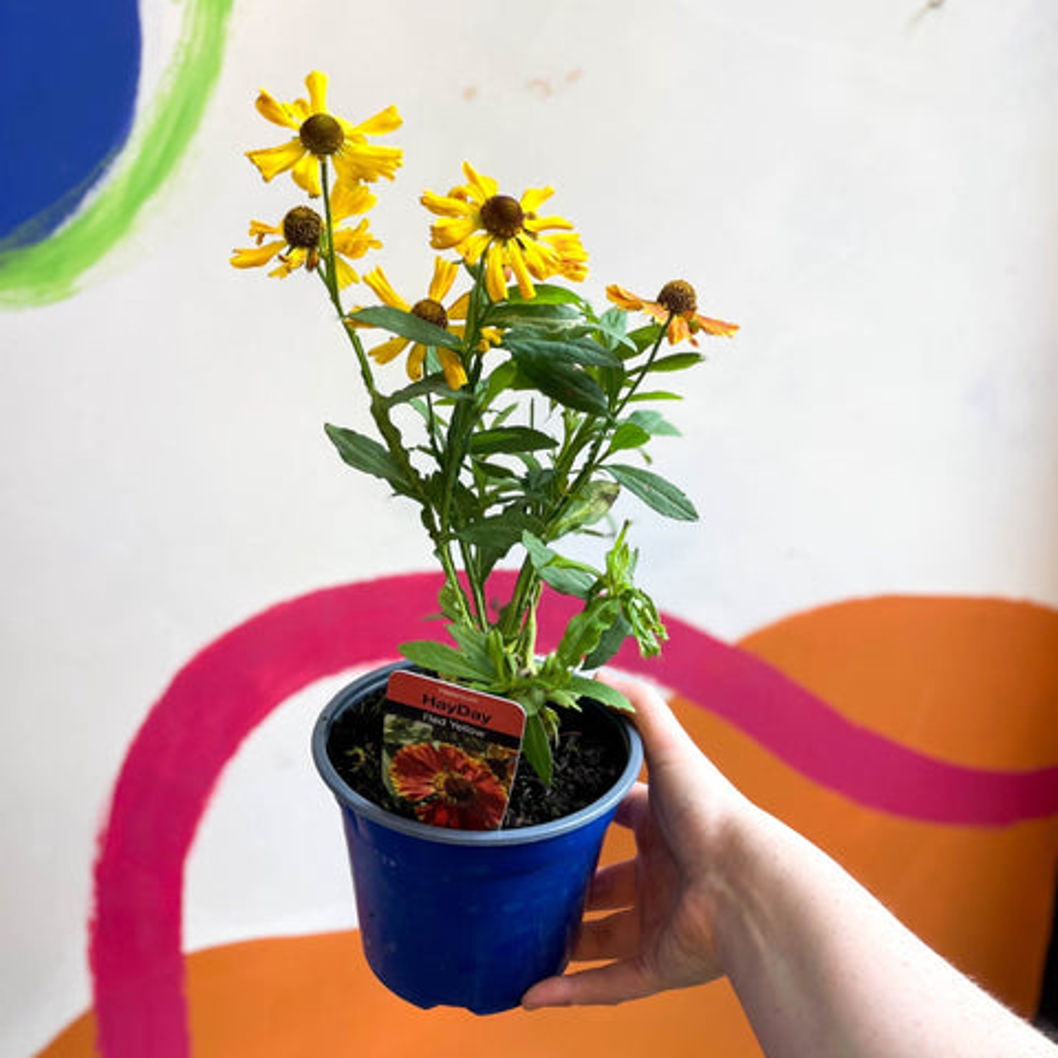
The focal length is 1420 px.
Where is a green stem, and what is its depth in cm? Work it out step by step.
Location: (382, 404)
Edge pixels: (320, 166), (470, 620)
Size in pixels = √((470 - 320)² + (620 - 166)²) = 478 px
Actual size ≈ 18.0 cm
Depth = focal length · actual size / size in pixels = 1420 · 18.0 / 478 = 53.5 cm
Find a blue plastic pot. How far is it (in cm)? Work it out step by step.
Location: (468, 887)
Edge pixels: (318, 768), (574, 931)
Size in pixels = √((574 - 318)² + (931 - 768)²) = 303 px
Actual size ≈ 12.3 cm
Depth = focal length · actual size / size in pixels = 1420 · 12.3 / 303 = 57.6 cm
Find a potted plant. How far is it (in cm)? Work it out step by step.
Location: (483, 503)
Edge pixels: (463, 166), (510, 1006)
Size in pixels = √((510 - 463)² + (1006 - 166)²) = 841 px
Actual size ≈ 33.1 cm
Depth = focal length · actual size / size in pixels = 1420 · 33.1 / 841 = 55.9 cm
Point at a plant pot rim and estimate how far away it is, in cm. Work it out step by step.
Location: (450, 834)
Edge pixels: (314, 754), (609, 807)
Size in pixels = √((609 - 314)² + (807 - 754)²) = 300 px
Actual size ≈ 11.7 cm
Depth = focal length · actual size / size in pixels = 1420 · 11.7 / 300 = 55.4 cm
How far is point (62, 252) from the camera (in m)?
0.668
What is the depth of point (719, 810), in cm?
60.7
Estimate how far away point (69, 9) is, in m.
0.643
